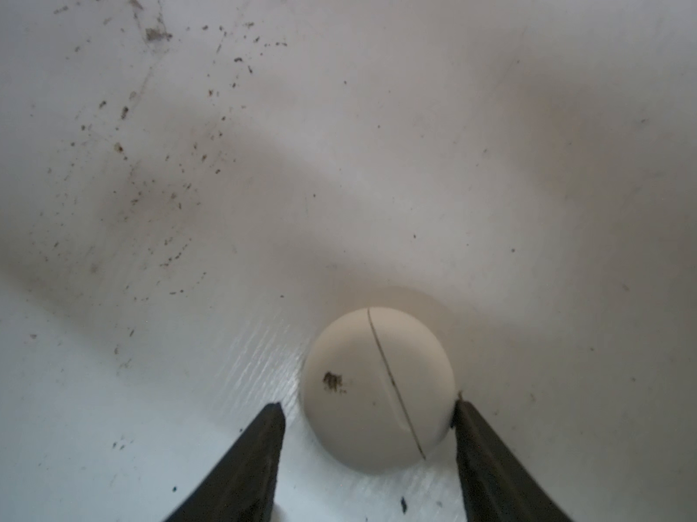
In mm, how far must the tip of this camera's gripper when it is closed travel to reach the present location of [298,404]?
30

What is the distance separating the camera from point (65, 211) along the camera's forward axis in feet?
0.42

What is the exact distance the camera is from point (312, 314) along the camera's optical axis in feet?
0.37

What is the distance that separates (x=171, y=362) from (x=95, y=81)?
0.369 ft

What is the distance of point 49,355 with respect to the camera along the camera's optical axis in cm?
12.9

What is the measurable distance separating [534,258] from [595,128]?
0.05 meters

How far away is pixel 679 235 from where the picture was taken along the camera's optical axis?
0.303 ft

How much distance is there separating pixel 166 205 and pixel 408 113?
0.329ft

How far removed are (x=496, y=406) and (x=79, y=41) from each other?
0.21 metres

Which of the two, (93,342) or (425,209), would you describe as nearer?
(425,209)

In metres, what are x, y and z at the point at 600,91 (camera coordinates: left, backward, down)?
(-0.089, -0.096, -0.056)

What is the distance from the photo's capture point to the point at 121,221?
0.407 feet

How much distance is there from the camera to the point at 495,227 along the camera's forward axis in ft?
0.33

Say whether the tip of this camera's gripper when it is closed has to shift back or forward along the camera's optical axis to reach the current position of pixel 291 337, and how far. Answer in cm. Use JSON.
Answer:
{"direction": "forward", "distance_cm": 1.8}

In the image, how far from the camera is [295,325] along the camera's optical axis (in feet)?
0.37

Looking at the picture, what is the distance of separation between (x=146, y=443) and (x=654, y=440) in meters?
0.19

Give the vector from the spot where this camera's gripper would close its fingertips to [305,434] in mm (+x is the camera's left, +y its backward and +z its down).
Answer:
(21, -18, 13)

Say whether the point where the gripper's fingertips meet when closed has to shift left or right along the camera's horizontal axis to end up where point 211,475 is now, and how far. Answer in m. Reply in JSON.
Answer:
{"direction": "left", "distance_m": 0.035}

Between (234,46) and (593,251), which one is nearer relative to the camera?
(593,251)

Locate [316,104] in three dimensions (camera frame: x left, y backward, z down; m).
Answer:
(0.012, -0.111, -0.056)

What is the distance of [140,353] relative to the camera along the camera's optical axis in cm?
12.3

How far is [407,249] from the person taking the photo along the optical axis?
10.6 centimetres

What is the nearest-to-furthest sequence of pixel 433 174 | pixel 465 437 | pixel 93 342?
pixel 465 437
pixel 433 174
pixel 93 342

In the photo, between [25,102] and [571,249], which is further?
[25,102]

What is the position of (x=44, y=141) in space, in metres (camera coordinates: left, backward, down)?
(0.126, -0.130, -0.047)

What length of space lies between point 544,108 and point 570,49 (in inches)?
0.87

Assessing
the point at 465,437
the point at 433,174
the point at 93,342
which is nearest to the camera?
the point at 465,437
